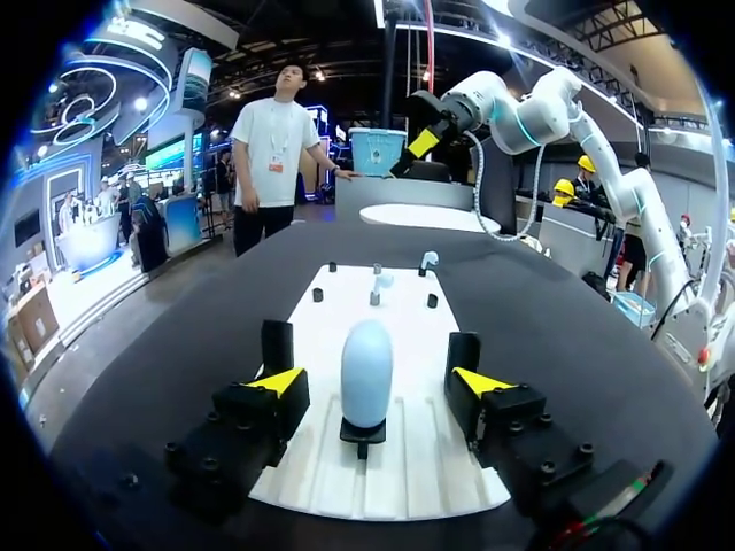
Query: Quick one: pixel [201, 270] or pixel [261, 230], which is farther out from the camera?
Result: pixel [201, 270]
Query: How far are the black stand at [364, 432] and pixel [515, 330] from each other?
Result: 18.9 cm
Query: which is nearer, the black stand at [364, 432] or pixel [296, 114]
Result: the black stand at [364, 432]
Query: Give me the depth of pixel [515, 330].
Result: 21.2 cm
